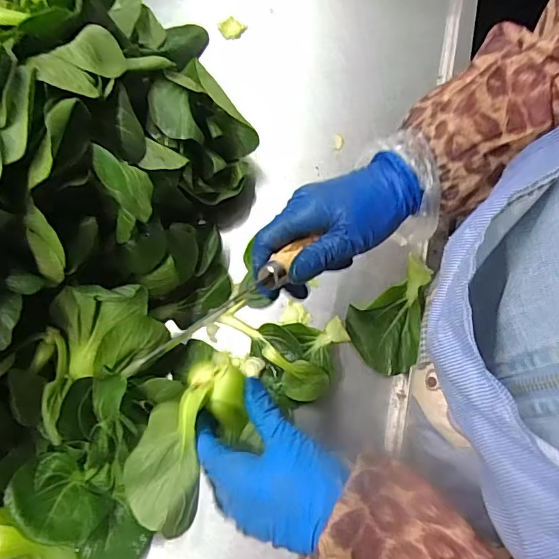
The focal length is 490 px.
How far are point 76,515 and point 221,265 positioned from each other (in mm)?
240

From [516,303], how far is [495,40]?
0.716ft

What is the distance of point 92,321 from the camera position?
40.2cm

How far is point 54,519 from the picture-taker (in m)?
0.352

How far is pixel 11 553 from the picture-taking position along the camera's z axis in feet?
1.161

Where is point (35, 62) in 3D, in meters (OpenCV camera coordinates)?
(-0.175, -0.155, 0.348)

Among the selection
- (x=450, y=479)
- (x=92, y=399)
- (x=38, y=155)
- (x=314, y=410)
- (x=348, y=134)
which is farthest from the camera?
(x=348, y=134)

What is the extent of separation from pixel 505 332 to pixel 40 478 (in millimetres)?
350

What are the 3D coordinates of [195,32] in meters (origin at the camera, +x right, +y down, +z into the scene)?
(-0.095, -0.281, 0.552)

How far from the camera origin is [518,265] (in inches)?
8.88

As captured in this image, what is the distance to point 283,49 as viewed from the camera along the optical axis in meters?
0.558

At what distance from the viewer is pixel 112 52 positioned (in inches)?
15.88

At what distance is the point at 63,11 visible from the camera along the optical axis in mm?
382

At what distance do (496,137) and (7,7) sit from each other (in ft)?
1.363

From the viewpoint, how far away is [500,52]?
1.093 ft

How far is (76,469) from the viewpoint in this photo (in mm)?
391

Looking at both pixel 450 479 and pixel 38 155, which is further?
pixel 450 479

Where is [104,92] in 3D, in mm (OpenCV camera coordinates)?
(-135, -144, 375)

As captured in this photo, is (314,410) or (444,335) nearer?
(444,335)

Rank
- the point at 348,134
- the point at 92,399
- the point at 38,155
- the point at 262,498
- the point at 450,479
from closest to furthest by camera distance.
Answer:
1. the point at 262,498
2. the point at 38,155
3. the point at 450,479
4. the point at 92,399
5. the point at 348,134

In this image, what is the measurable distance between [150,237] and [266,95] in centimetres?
24.0

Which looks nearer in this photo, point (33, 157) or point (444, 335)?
point (444, 335)

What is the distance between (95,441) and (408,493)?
0.786ft
